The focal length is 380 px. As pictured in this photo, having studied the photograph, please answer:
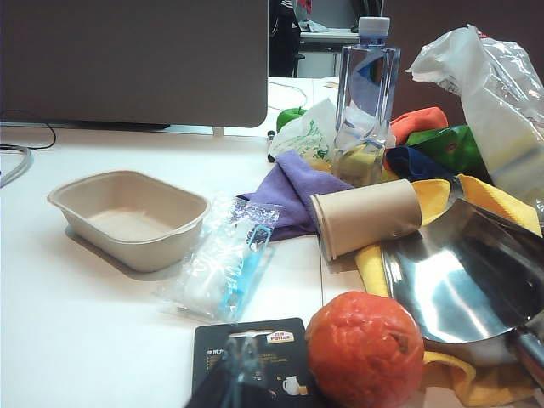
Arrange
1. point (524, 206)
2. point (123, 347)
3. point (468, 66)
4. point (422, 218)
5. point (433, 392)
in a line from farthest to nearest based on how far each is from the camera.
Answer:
point (468, 66)
point (422, 218)
point (524, 206)
point (123, 347)
point (433, 392)

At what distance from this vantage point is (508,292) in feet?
0.937

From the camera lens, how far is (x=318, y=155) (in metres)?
0.575

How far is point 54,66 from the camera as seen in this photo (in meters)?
0.708

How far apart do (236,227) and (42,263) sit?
20.3 cm

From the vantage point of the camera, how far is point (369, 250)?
385 mm

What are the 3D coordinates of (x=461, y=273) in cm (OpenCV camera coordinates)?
(15.3, 5.6, 32.2)

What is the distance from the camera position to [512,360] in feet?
0.882

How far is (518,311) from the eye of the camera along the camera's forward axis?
271 millimetres

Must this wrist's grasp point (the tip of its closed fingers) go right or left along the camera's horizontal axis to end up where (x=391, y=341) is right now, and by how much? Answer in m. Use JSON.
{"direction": "right", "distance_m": 0.078}

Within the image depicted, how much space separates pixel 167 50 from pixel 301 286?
1.711 ft

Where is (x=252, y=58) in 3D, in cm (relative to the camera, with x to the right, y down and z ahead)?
(-4.5, -26.3, 68.8)

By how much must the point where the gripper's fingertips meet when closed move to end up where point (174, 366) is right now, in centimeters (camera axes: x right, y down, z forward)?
(-6.7, 7.7, 17.6)

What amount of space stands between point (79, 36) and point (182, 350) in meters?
0.619

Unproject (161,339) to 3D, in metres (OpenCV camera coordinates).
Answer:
(-0.095, 0.108, 0.313)

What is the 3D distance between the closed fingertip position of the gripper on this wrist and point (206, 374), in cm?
18.6

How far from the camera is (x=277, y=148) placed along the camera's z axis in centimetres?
61.0

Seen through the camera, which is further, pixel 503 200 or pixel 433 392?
pixel 503 200

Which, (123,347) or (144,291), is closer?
(123,347)

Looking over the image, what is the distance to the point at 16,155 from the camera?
0.643 m

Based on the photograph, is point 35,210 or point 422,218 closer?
point 422,218

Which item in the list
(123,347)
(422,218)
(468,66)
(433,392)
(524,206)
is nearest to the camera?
(433,392)

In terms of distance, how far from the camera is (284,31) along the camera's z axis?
111.98 inches

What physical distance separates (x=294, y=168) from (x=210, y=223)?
0.429ft

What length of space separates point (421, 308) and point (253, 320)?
0.139 m

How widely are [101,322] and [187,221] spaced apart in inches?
5.58

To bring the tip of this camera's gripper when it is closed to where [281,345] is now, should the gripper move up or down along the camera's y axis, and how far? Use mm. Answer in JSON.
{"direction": "down", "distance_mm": 65}
